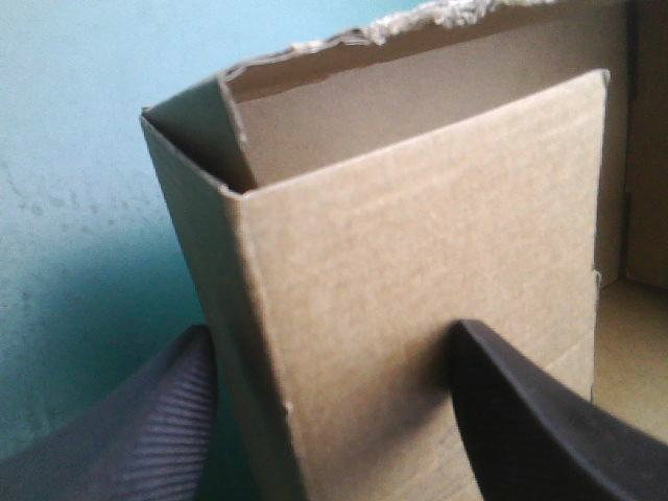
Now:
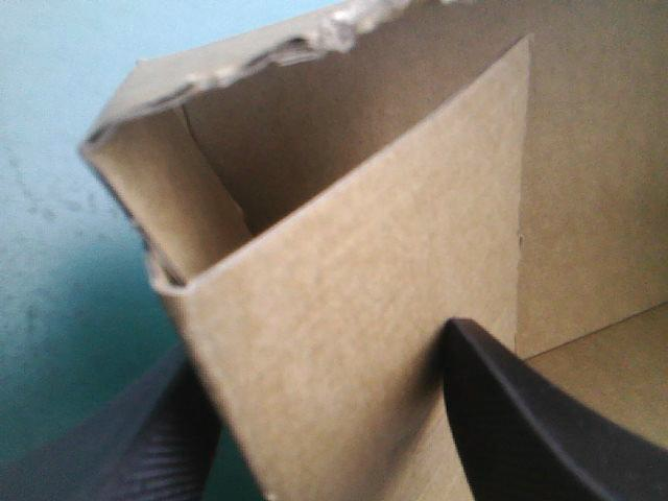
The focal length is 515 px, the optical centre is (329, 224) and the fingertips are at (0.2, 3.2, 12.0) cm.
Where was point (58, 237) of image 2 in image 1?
[46, 229]
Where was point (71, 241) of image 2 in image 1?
[57, 233]
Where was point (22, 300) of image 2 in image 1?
[16, 282]
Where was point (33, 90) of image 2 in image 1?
[20, 99]
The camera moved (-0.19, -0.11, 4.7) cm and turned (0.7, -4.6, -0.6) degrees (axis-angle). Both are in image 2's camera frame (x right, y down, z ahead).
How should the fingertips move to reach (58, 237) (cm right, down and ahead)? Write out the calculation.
In image 1: (46, 229)
Lens distortion: small
Without the rotation = (46, 229) rotated by (-0.7, 4.6, 0.6) degrees = (98, 232)
Disparity in x = 98 - 58 = 40 px
Pixels from centre = 98 - 329 = -231 px
Depth = (focal length * move right - pixels from centre * move ahead) / disparity = (515 * (-0.19) - (-231) * 4.7) / 40 = (-97.85 - (-1085.7)) / 40 = 987.85 / 40 = 24.7 cm
Right of the camera: about -12.8 cm
Down from the camera: about 0.6 cm
Offset = (right, down, depth) - fingertips = (-12.8, 0.6, 24.7) - (0.2, 3.2, 12.0) = (-13.0, -2.6, 12.7) cm
Between the fingers? no
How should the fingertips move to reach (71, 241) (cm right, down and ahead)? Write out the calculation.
In image 1: (57, 233)
Lens distortion: small
Without the rotation = (57, 233) rotated by (-0.7, 4.6, 0.6) degrees = (108, 236)
Disparity in x = 108 - 71 = 37 px
Pixels from centre = 108 - 329 = -221 px
Depth = (focal length * move right - pixels from centre * move ahead) / disparity = (515 * (-0.19) - (-221) * 4.7) / 37 = (-97.85 - (-1038.7)) / 37 = 940.85 / 37 = 25.4 cm
Right of the camera: about -12.6 cm
Down from the camera: about 0.8 cm
Offset = (right, down, depth) - fingertips = (-12.6, 0.8, 25.4) - (0.2, 3.2, 12.0) = (-12.8, -2.4, 13.4) cm
Between the fingers? no
